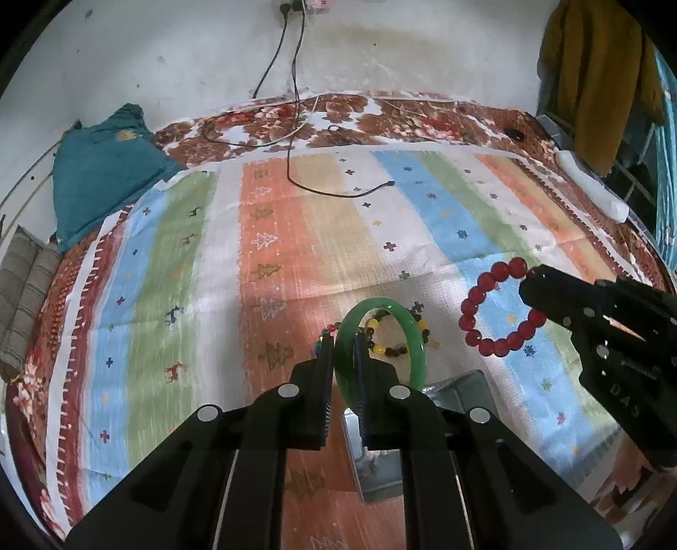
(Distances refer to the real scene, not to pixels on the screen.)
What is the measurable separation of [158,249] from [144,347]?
0.194m

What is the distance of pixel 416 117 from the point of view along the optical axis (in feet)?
2.444

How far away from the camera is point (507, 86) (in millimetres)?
771

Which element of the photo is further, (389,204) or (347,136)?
(347,136)

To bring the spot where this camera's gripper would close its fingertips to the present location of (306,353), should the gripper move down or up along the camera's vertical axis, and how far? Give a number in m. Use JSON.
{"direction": "down", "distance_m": 0.052}

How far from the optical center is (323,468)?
0.211 meters

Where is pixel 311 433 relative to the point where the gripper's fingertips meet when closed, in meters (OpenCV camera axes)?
(-0.009, 0.009, -0.066)

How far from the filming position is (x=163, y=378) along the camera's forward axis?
0.832 feet

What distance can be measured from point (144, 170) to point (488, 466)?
0.797 m

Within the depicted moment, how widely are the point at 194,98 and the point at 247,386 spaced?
0.961 metres

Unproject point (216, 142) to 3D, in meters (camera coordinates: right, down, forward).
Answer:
(-0.378, -0.406, 0.629)

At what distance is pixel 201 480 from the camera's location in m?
0.040

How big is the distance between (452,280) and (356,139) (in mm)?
505

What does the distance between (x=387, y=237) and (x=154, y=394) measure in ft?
1.358

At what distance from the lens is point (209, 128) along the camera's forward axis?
664 millimetres

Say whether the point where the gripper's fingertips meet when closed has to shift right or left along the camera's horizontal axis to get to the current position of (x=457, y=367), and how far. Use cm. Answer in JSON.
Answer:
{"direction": "right", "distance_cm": 14.1}

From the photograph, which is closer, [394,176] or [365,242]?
[365,242]

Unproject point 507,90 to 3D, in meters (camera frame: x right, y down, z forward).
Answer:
(0.773, -0.887, 0.788)

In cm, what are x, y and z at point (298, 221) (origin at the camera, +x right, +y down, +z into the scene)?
(-7.6, -9.9, 43.4)

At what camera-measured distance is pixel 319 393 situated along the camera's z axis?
80mm

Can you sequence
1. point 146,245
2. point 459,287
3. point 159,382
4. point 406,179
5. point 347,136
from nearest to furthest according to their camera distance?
point 159,382 → point 459,287 → point 146,245 → point 406,179 → point 347,136

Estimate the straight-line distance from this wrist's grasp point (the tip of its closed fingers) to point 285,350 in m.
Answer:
0.183

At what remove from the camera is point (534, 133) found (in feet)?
2.494

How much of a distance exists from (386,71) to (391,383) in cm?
104.3

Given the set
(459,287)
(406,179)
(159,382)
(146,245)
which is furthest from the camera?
(406,179)

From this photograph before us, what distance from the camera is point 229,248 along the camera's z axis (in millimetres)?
389

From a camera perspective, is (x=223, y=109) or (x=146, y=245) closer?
(x=146, y=245)
